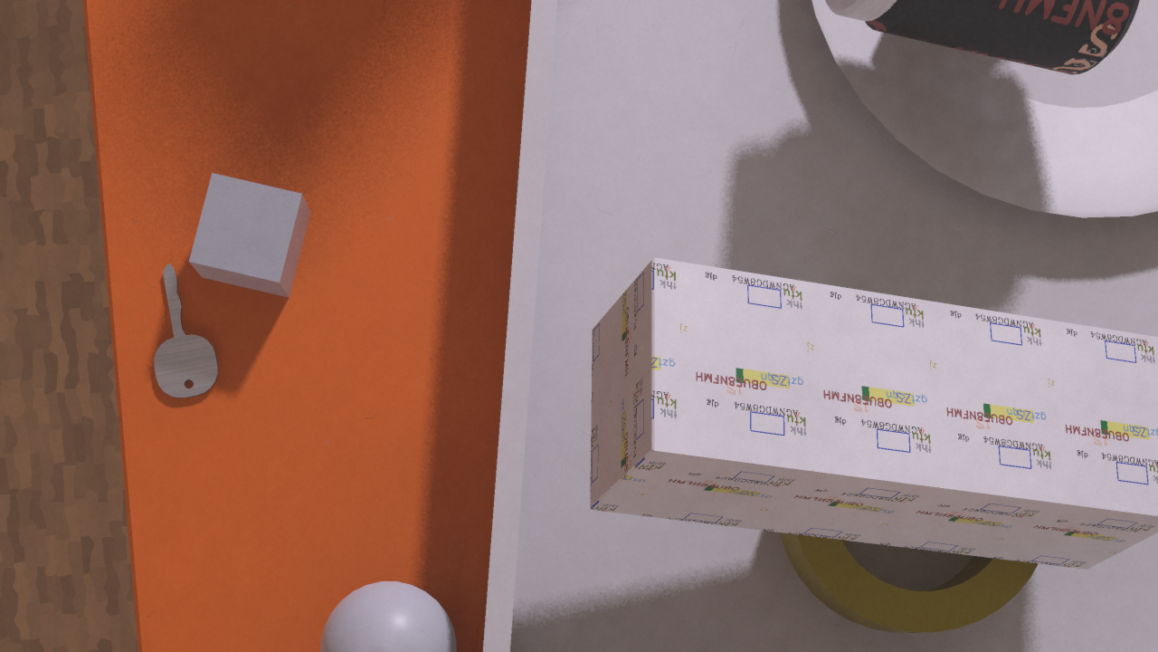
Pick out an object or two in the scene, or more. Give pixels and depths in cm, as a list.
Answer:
- cube (250, 234): 89.3 cm

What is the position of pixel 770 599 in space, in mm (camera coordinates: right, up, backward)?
(83, -118, -913)

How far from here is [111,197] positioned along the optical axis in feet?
3.061

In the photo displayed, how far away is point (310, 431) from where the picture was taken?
36.24 inches

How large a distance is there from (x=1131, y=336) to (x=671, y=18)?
0.257 m

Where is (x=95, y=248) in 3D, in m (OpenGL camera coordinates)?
(-0.359, 0.057, -1.564)

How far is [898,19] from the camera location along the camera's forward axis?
0.843 metres

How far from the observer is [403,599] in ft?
2.838

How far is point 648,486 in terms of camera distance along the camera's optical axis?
0.776 m

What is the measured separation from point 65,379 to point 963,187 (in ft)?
2.704

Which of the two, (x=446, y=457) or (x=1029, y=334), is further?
(x=446, y=457)

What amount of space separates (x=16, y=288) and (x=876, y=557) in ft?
2.791

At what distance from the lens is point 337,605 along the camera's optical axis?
34.54 inches

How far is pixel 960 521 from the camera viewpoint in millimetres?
807

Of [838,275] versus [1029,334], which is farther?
[838,275]

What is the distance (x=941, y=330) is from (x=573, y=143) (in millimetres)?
216

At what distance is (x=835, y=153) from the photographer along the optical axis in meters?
0.944
